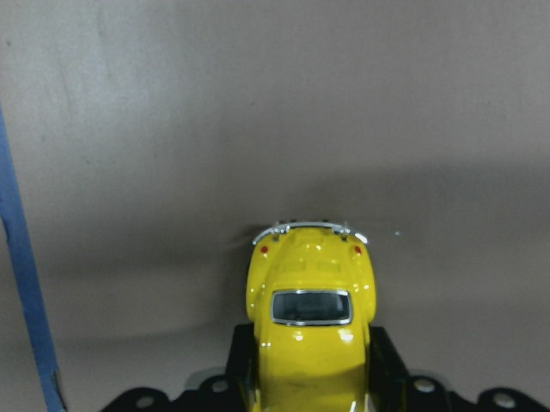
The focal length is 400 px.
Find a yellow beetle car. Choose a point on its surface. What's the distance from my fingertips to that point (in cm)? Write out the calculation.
Where the fingertips would meet: pixel (308, 349), depth ≈ 16.0 cm
Yellow beetle car: pixel (310, 282), depth ≈ 12.9 cm
Ahead = object depth - fingertip depth = 12.9 - 16.0 = -3.1 cm
Right of the fingertips ≈ -0.1 cm
Down from the fingertips ≈ -3.3 cm
Straight-line distance = √(ahead² + right² + down²) = √((-3.1)² + (-0.1)² + (-3.3)²) = 4.5 cm
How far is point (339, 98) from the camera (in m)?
0.145
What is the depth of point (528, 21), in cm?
13.6
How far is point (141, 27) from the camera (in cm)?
14.6
